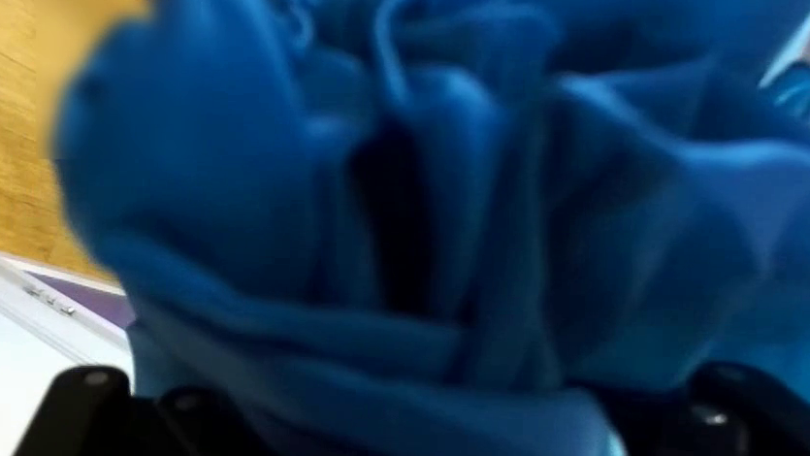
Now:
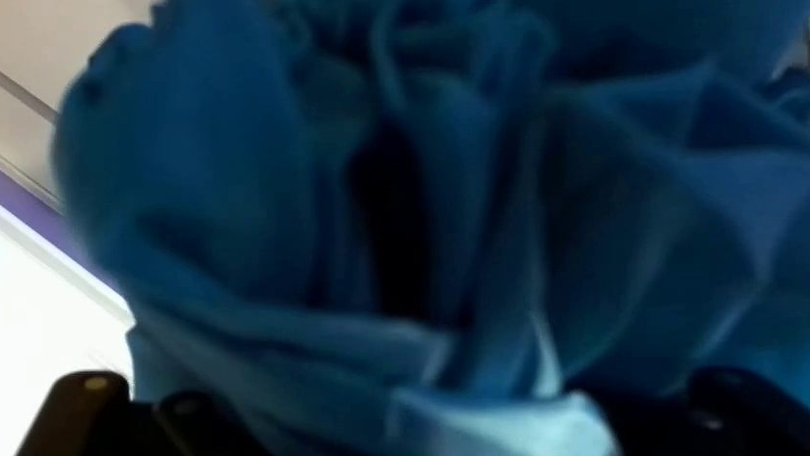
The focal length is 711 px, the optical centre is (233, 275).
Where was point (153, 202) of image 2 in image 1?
moved
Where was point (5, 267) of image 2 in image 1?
hidden
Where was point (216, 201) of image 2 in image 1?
moved
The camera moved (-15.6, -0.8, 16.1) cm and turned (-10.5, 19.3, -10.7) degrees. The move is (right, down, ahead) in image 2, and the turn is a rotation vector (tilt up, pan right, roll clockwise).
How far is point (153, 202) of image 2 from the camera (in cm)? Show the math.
Match in image 1: it moved, so can't triangulate
Depth ≈ 11.0 cm
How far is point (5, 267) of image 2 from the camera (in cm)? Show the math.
Match in image 1: hidden, so can't triangulate
Depth ≈ 76.3 cm
